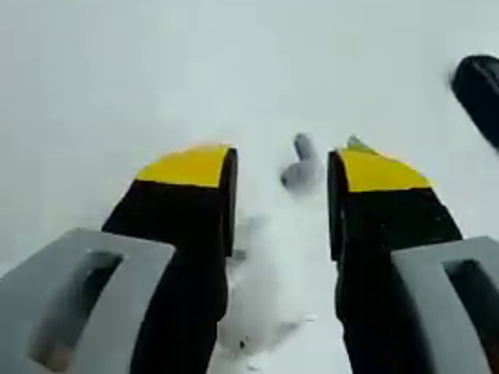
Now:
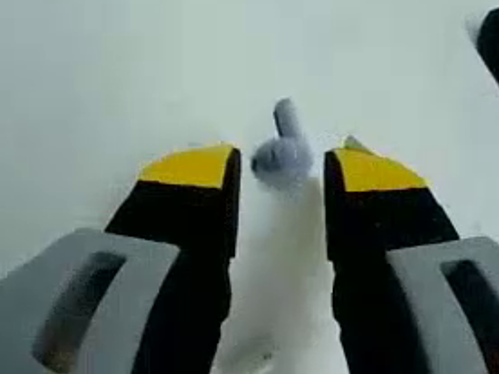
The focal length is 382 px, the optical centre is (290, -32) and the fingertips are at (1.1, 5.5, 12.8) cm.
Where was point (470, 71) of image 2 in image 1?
[446, 109]
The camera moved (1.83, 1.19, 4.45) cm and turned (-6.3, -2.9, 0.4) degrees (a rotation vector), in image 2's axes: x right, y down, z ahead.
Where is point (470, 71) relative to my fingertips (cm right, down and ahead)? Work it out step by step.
In image 1: (446, 109)
Lens distortion: too large to triangulate
Depth by eye ≈ 19.7 cm
Right of the camera ≈ 10.4 cm
Down from the camera ≈ 5.9 cm
Offset = (right, down, depth) - fingertips = (10.4, 5.9, 19.7) - (1.1, 5.5, 12.8) = (9.3, 0.4, 6.9) cm
Between the fingers? no
